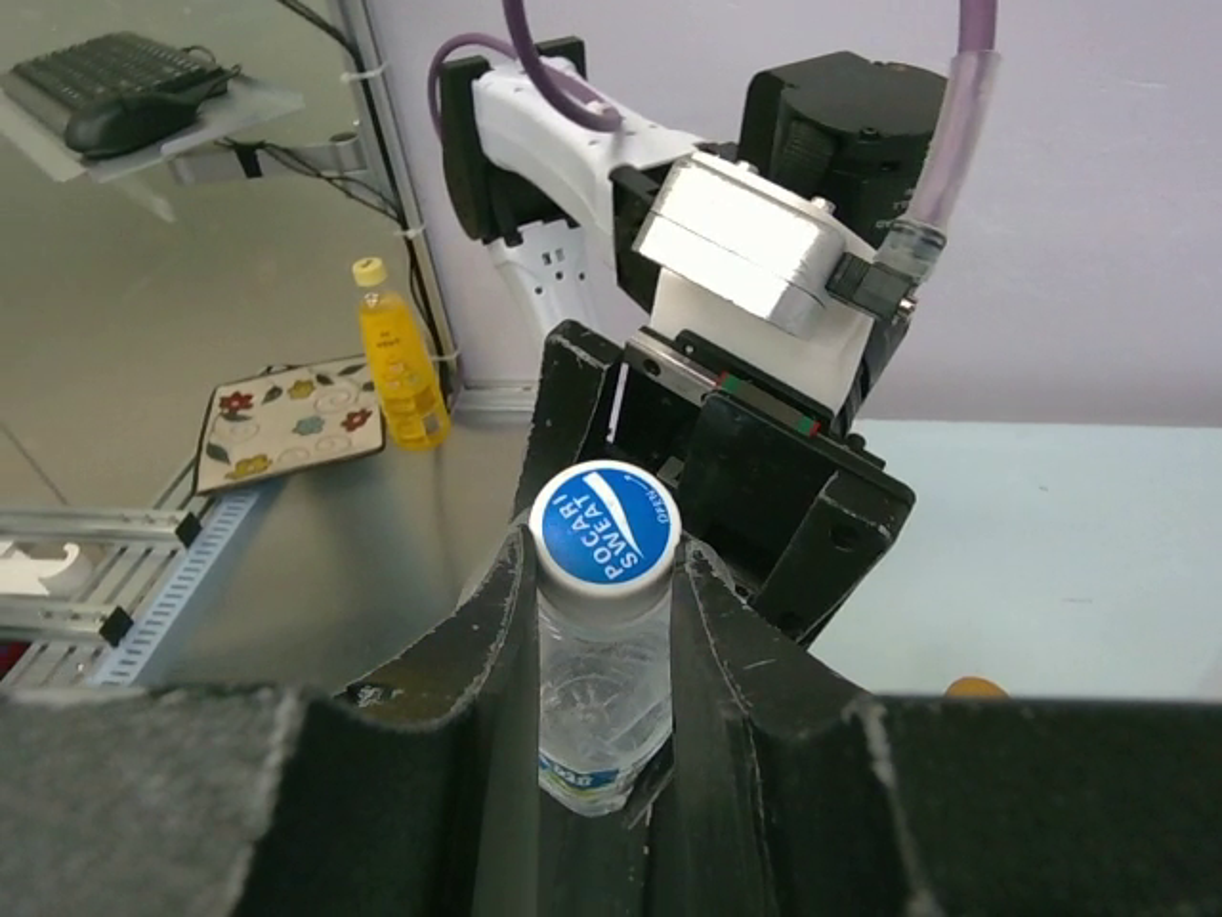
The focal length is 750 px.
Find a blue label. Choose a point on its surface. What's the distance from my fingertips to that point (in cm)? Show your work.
Where the fingertips would meet: pixel (613, 548), depth ≈ 14.9 cm
Blue label: pixel (608, 520), depth ≈ 14.6 cm
Forward = object depth - fingertip depth = 14.6 - 14.9 = -0.3 cm
Right of the fingertips ≈ -0.1 cm
Down from the fingertips ≈ -0.6 cm
Distance = sqrt(forward^2 + right^2 + down^2) = sqrt((-0.3)^2 + (-0.1)^2 + (-0.6)^2) = 0.7 cm
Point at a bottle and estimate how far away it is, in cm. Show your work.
Pixel: (401, 367)
Opposite edges: (368, 259), (426, 447)
Apparent size = sqrt((426 - 368)^2 + (447 - 259)^2) = 197 px
Physical size ≈ 21.7 cm
Distance from the camera = focal length * physical size / apparent size = 750 * 21.7 / 197 = 82.6 cm
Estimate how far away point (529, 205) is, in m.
0.514
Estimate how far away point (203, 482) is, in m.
0.822
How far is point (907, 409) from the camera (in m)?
0.888
